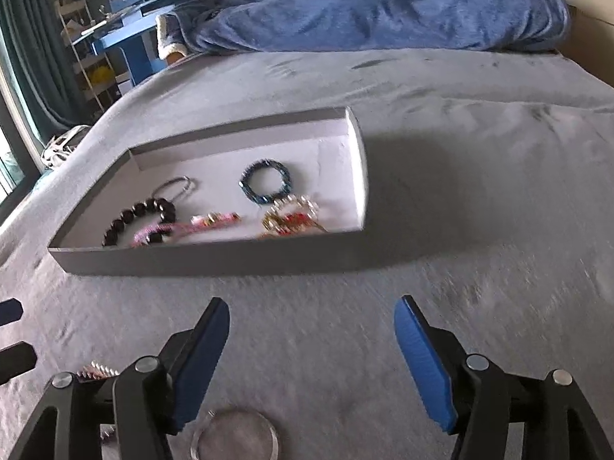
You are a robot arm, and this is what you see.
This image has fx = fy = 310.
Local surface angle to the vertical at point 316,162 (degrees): 88
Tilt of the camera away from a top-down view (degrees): 48
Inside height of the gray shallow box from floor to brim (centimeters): 3
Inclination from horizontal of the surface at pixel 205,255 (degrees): 88
